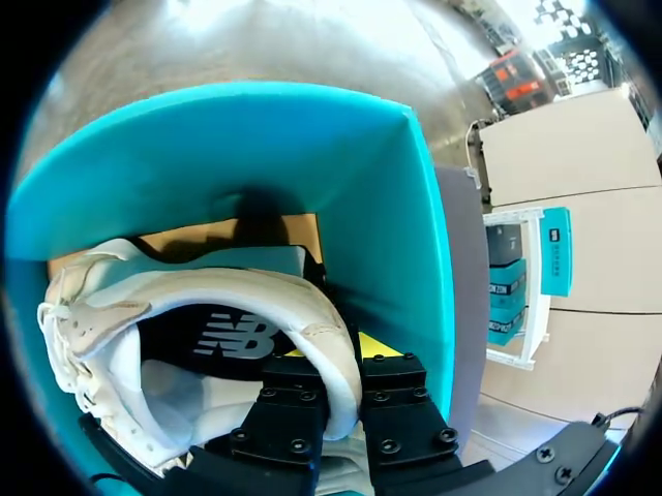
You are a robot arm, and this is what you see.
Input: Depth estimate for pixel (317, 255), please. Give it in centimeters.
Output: 20.0cm.
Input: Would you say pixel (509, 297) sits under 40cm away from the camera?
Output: No.
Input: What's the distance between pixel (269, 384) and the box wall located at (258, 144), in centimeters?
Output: 9.8cm.
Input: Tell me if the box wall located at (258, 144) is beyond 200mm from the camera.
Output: No.
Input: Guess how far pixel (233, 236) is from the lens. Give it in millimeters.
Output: 167mm.
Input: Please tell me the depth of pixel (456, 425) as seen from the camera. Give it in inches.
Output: 12.9in.
